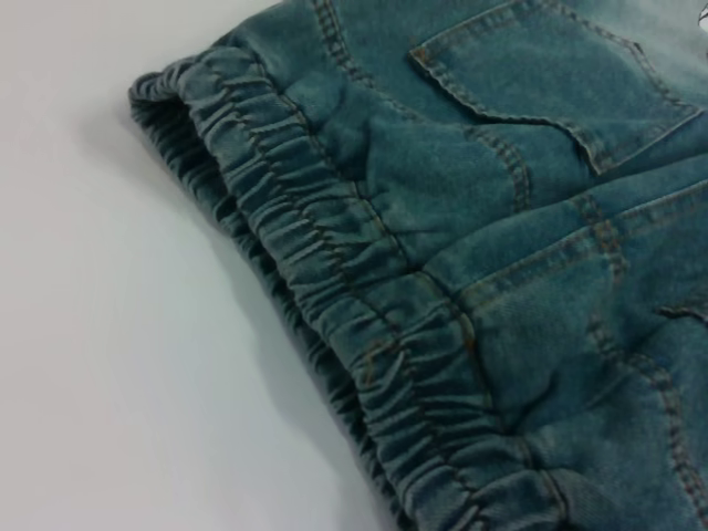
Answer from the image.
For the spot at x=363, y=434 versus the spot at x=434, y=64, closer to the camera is the spot at x=363, y=434.
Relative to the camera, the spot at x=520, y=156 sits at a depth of 272 millimetres.
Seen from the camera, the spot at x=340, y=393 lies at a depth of 219 millimetres.
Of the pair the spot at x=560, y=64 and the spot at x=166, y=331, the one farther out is the spot at x=560, y=64.
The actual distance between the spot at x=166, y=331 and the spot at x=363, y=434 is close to 71 millimetres.
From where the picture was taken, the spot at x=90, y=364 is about 206 millimetres away.
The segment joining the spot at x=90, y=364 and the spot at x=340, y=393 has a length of 78 millimetres.
